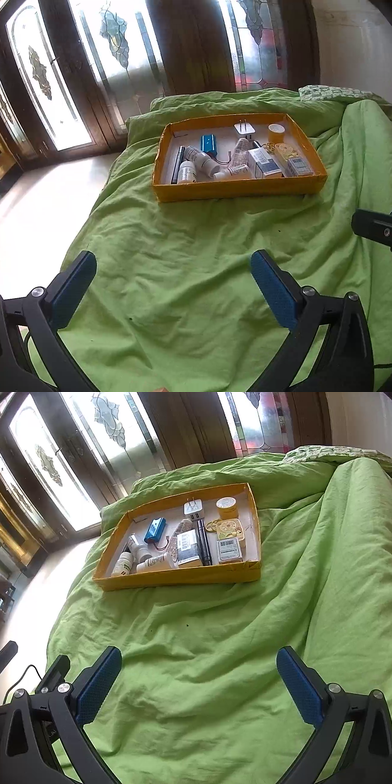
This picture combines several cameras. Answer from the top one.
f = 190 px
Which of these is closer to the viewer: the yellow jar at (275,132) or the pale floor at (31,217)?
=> yellow jar
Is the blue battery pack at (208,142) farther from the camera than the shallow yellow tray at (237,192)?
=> yes
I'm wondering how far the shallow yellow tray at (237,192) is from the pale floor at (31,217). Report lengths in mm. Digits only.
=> 1662
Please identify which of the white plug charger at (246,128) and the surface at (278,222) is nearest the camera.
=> surface at (278,222)
